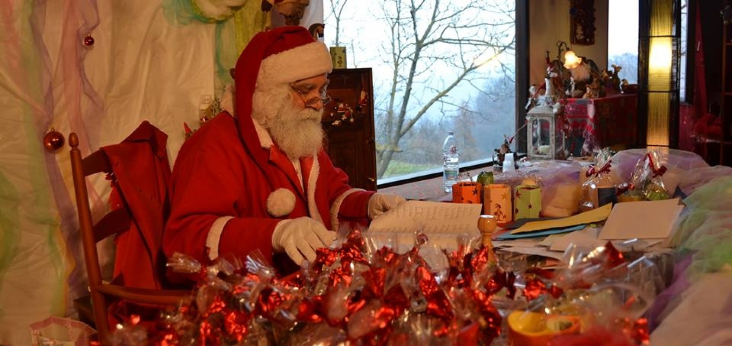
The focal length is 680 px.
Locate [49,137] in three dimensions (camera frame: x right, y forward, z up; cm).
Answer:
(-120, 257, 13)

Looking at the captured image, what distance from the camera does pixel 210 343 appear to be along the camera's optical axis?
92 cm

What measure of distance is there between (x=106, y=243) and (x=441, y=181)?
120 inches

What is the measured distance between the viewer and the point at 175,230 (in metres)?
1.89

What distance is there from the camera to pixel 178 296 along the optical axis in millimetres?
1354

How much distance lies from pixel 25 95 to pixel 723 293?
2.36 metres

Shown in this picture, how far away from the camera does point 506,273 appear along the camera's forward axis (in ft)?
3.34

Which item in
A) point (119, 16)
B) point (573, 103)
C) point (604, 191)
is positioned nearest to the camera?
point (604, 191)

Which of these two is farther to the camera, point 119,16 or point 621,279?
point 119,16

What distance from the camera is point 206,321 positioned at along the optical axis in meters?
0.93

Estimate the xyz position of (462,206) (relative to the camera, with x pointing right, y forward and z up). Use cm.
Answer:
(26, 182, -9)

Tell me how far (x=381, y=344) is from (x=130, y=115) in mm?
2349

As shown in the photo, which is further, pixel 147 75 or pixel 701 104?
pixel 701 104

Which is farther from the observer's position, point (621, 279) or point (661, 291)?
point (661, 291)

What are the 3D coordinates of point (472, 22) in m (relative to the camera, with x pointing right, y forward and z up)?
(0.93, 5.91, 1.30)

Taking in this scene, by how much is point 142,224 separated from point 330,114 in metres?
1.68

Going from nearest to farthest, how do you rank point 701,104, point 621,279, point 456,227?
point 621,279
point 456,227
point 701,104

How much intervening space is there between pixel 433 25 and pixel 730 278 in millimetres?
4603

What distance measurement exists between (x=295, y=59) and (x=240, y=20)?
1.26 meters

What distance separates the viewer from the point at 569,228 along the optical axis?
1783 millimetres

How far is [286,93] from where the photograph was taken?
223 centimetres

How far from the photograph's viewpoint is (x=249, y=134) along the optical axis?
2.16 m

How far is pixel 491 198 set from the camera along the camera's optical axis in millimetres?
1963
